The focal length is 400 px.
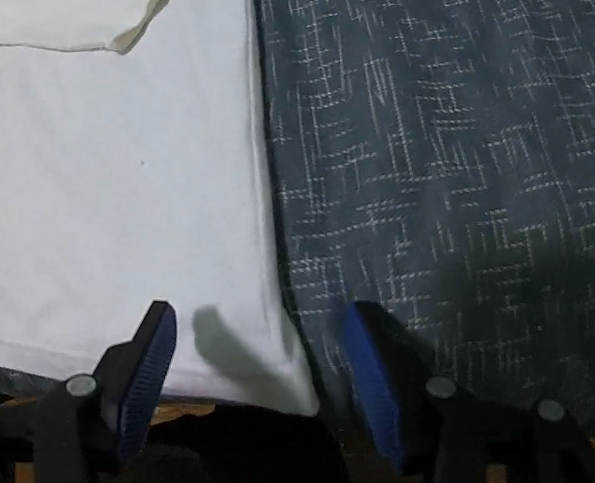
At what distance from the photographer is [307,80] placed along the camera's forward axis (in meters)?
0.152

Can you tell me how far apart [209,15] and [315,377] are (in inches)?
6.92

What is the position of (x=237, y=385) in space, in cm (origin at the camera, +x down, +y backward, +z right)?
(5.4, -13.9, -2.1)

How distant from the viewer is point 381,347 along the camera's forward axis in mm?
94

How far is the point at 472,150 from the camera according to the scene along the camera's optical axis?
0.414 ft

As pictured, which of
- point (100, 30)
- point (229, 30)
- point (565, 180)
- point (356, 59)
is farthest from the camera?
point (100, 30)

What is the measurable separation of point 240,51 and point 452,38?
0.309 feet

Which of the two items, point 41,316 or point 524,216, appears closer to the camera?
point 524,216

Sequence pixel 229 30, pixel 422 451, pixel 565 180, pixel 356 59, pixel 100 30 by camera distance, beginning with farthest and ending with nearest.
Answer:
pixel 100 30 > pixel 229 30 > pixel 356 59 > pixel 565 180 > pixel 422 451

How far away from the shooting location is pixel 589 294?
0.344 ft

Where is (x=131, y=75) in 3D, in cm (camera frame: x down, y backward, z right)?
(-9.0, -18.7, -9.0)

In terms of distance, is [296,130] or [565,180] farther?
[296,130]

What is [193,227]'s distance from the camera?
15.7 centimetres

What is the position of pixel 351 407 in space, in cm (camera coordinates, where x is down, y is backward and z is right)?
(5.9, -13.1, 2.0)

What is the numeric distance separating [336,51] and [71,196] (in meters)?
0.152

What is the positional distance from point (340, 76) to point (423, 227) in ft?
0.226

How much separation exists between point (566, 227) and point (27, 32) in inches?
14.74

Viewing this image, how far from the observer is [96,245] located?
0.172 metres

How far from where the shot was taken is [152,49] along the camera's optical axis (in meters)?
0.185

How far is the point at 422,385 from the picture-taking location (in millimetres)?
80

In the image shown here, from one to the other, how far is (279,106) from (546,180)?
107mm

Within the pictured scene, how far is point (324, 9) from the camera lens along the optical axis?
0.511 ft

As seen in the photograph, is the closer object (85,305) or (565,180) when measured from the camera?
(565,180)
